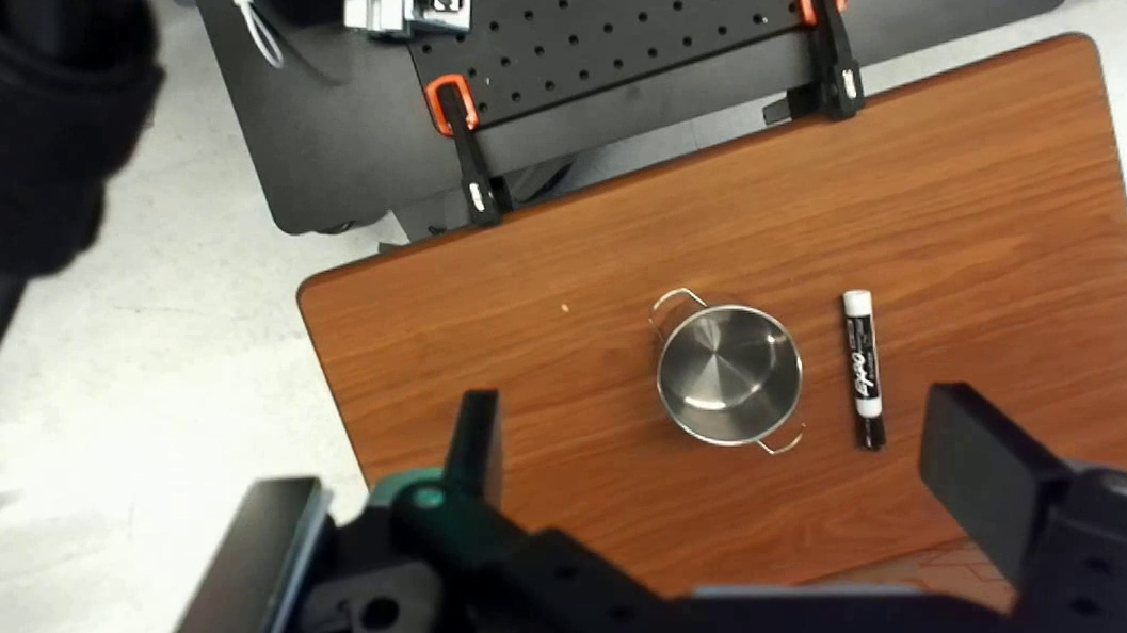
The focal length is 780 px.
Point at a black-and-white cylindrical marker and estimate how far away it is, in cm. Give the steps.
Position in the image: (862, 359)
Opposite edges: (855, 290), (872, 449)
Size in pixels = sqrt((872 - 855)^2 + (449 - 290)^2) = 160 px
Physical size: about 12.4 cm
Distance from the camera = focal length * physical size / size in pixels = 780 * 12.4 / 160 = 60.5 cm
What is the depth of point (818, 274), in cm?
58.3
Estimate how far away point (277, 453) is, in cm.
153.3
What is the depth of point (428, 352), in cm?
60.2
